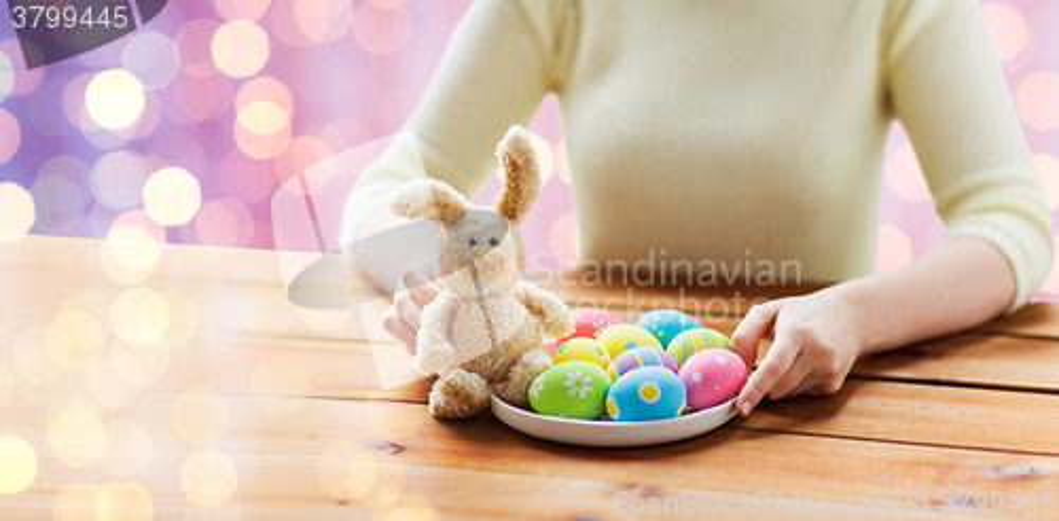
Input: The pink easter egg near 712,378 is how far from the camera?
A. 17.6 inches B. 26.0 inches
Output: B. 26.0 inches
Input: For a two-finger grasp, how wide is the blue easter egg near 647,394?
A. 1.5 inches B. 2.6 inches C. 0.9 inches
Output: A. 1.5 inches
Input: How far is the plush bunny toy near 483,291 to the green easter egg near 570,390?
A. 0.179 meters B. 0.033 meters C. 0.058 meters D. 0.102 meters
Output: D. 0.102 meters
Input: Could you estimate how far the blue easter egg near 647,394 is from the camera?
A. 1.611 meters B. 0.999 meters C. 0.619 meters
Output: C. 0.619 meters
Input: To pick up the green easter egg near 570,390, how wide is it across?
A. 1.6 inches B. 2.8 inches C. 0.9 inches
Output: A. 1.6 inches
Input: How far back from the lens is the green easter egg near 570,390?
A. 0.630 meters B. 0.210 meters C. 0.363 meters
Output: A. 0.630 meters
